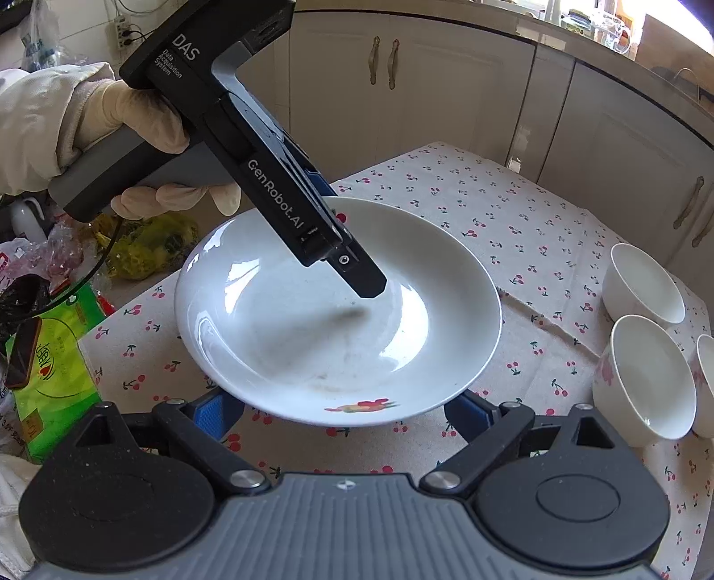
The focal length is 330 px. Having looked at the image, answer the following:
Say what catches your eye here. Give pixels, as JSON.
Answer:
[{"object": "green packet", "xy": [48, 370]}]

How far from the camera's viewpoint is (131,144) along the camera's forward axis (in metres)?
0.139

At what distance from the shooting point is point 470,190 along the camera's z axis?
1.304 ft

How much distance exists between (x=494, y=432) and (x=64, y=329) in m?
0.703

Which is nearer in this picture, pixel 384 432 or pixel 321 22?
pixel 384 432

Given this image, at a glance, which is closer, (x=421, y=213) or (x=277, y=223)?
(x=277, y=223)

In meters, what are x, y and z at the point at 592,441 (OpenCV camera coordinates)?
(0.067, 0.037, 0.066)

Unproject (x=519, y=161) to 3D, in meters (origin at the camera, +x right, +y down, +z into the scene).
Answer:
(0.396, -0.330, 0.636)

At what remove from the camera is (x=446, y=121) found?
2.279 feet

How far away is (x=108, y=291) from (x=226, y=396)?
3.064ft

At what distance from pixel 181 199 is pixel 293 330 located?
0.343 ft

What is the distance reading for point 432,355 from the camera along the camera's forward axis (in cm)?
14.2

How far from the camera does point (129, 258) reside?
3.058 ft

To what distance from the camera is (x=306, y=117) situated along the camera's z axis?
97.2 cm

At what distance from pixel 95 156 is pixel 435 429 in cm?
26.8

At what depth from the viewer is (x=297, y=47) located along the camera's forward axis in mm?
801

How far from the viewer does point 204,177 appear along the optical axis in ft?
0.544

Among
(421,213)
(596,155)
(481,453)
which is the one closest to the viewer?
(481,453)
